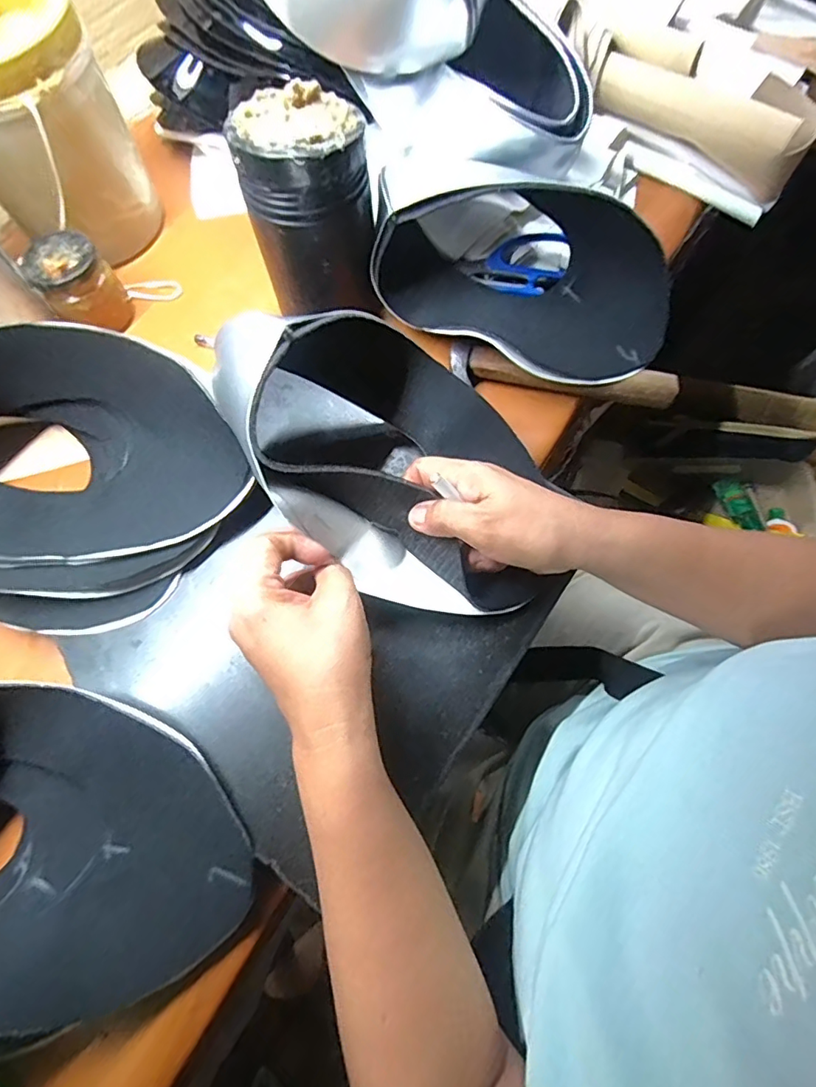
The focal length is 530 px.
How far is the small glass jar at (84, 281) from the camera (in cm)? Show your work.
Endpoints: (45, 236), (122, 332)
Physical size ≈ 10.8 cm
Size in the image = √((122 − 45)² + (332 − 236)²) = 123 px
Depth = focal length × physical size ÷ size in the image = 530 × 10.8 ÷ 123 = 46.5 cm
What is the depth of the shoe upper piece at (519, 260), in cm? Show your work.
Endpoints: (371, 266), (667, 266)
Physical size ≈ 23.7 cm
Size in the image = 667 − 371 = 296 px
Depth = focal length × physical size ÷ size in the image = 530 × 23.7 ÷ 296 = 42.4 cm
